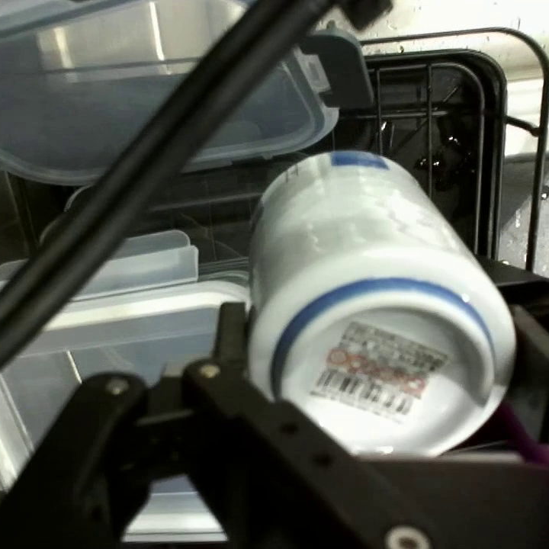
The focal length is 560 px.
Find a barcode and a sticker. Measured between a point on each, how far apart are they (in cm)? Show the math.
Barcode: at (352, 387), depth ≈ 14.4 cm
Sticker: at (380, 367), depth ≈ 14.2 cm
Difference in the image plane ≈ 0.9 cm
Depth difference = 14.4 − 14.2 = 0.2 cm
Total distance = √(difference in the image plane² + depth difference²) = √(0.9² + 0.2²) = 0.9 cm
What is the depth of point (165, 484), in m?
0.29
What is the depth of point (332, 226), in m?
0.15
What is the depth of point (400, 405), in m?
0.15
